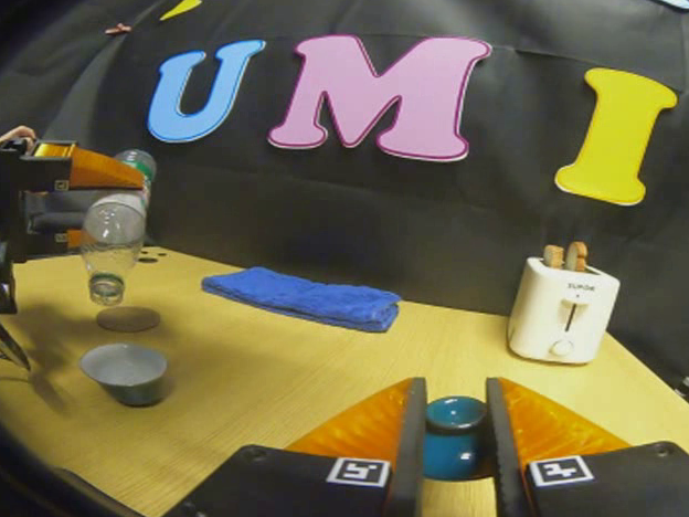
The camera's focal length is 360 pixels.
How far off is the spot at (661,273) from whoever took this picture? about 0.422 metres
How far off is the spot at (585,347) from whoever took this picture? about 0.364 metres
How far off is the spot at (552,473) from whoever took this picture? about 0.056 metres
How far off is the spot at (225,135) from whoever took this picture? about 0.728 metres
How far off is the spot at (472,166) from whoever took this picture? about 0.553 metres
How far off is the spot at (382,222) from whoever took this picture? about 0.644 metres
